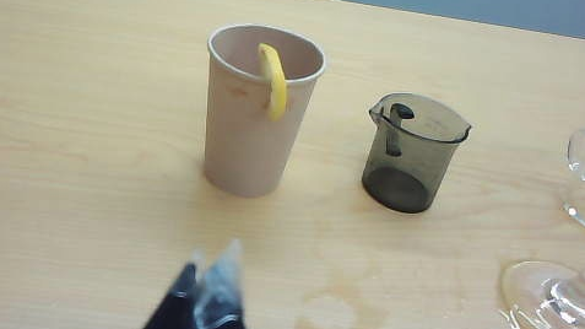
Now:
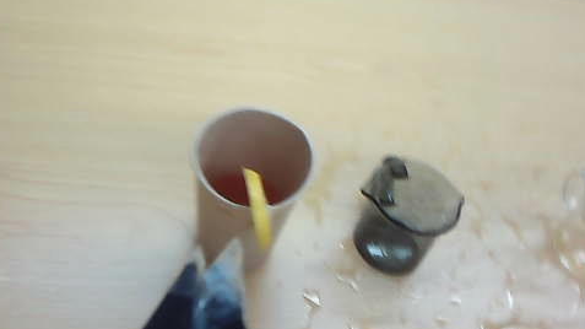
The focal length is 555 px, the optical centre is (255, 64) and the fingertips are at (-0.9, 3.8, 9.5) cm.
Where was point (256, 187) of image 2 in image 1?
[274, 59]
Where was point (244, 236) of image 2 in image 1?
[257, 135]
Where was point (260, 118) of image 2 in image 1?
[271, 32]
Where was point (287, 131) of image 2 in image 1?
[297, 41]
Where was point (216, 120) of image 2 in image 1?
[231, 29]
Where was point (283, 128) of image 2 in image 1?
[293, 39]
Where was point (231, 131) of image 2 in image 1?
[244, 38]
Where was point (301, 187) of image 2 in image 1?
[314, 74]
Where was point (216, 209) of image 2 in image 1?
[231, 92]
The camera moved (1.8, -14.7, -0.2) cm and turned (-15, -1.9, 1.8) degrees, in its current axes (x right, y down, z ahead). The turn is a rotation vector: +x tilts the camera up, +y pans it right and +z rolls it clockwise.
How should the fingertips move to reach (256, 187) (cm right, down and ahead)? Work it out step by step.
Match in image 1: (274, 59)
Lens distortion: small
Corrected for the turn = (274, 59) rotated by (15, 1.9, -1.8) degrees = (291, -91)
Parallax in y = -91 - 187 = -278 px
Pixels from centre = -91 - 64 = -155 px
Depth = (focal length × move down - pixels from centre × move ahead) / parallax = (555 × (-14.7) - (-155) × (-0.2)) / (-278) = (-8158.5 - 31) / (-278) = -8189.5 / (-278) = 29.5 cm
Right of the camera = (x - centre x) × depth / focal length = (256 - 255) × 29.5 / 555 = 0.1 cm
Down from the camera = (y - centre y) × depth / focal length = (187 - 64) × 29.5 / 555 = 6.5 cm
Offset = (right, down, depth) - fingertips = (0.1, 6.5, 29.5) - (-0.9, 3.8, 9.5) = (1.0, 2.7, 20.0) cm
Would the fingertips close on that exact spot? no
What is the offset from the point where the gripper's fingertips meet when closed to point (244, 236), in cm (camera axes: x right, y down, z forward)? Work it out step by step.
Match in image 1: (257, 135)
Lens distortion: small
Corrected for the turn = (257, 135) rotated by (15, 1.9, -1.8) degrees = (275, -12)
Parallax in y = -12 - 236 = -248 px
Pixels from centre = -12 - 64 = -76 px
Depth = (focal length × move down - pixels from centre × move ahead) / parallax = (555 × (-14.7) - (-76) × (-0.2)) / (-248) = (-8158.5 - 15.2) / (-248) = -8173.7 / (-248) = 33.0 cm
Right of the camera = (x - centre x) × depth / focal length = (244 - 255) × 33.0 / 555 = -0.7 cm
Down from the camera = (y - centre y) × depth / focal length = (236 - 64) × 33.0 / 555 = 10.2 cm
Offset = (right, down, depth) - fingertips = (-0.7, 10.2, 33.0) - (-0.9, 3.8, 9.5) = (0.2, 6.4, 23.5) cm
Would the fingertips close on that exact spot? no
